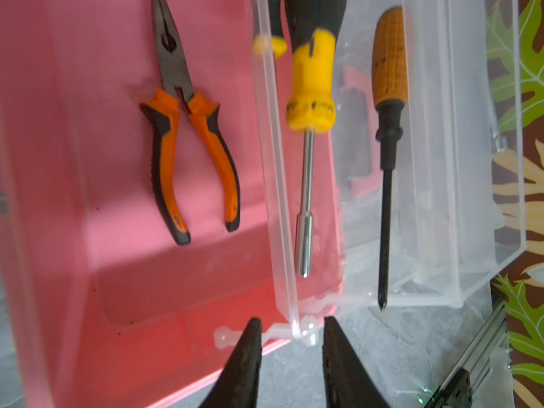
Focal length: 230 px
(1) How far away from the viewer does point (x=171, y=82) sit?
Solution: 156 mm
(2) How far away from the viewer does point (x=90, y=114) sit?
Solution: 154 mm
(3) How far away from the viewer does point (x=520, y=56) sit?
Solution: 358 mm
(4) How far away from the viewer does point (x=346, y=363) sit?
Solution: 67 mm
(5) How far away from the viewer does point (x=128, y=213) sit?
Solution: 162 mm
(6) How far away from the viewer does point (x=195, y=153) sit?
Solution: 179 mm
